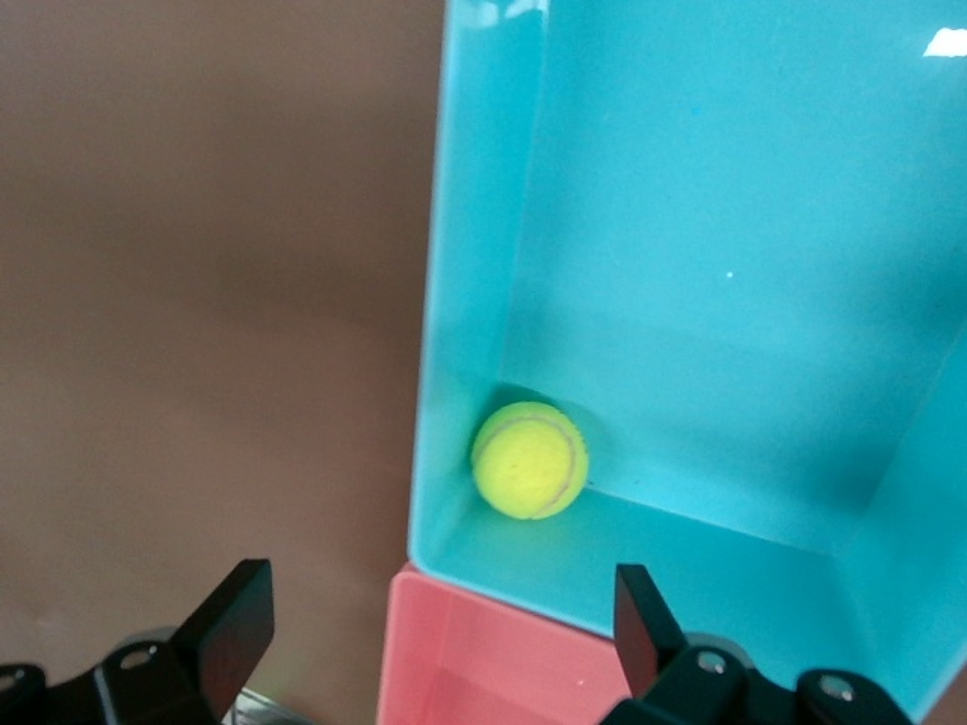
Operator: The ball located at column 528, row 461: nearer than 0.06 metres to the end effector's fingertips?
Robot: nope
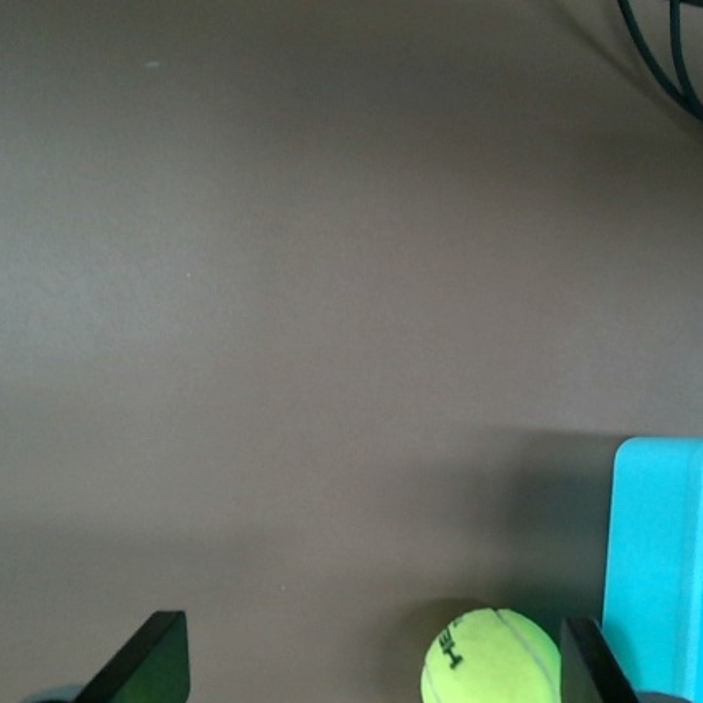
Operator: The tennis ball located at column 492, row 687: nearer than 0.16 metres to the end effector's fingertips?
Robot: yep
